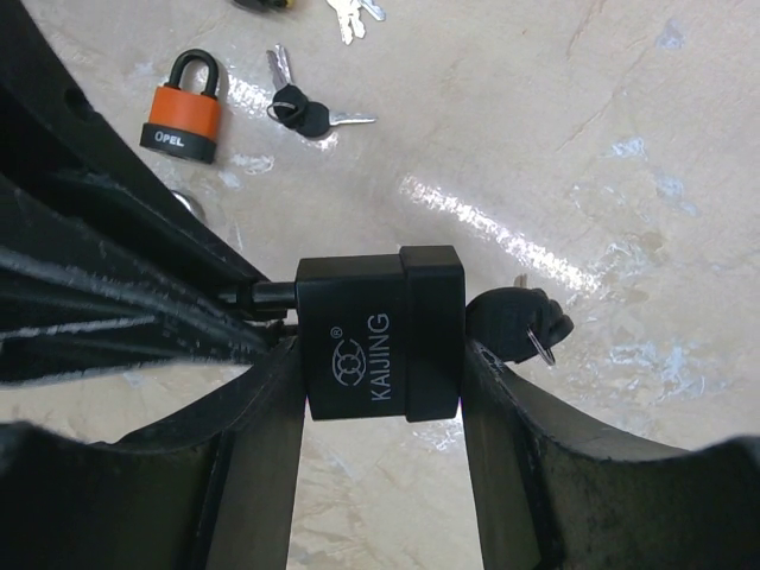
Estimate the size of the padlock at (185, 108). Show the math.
Physical size ≈ 7.5 cm
Edges: (176, 155), (197, 48)
Apparent size = √((197 - 176)² + (155 - 48)²) = 109 px
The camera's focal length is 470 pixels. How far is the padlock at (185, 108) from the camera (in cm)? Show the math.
Distance = focal length × physical size / apparent size = 470 × 7.5 / 109 = 32.3 cm
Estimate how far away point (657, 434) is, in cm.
32.0
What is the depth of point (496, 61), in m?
0.298
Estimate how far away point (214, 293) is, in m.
0.141
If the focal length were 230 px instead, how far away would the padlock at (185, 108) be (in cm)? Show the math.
Distance = focal length × physical size / apparent size = 230 × 7.5 / 109 = 15.8 cm
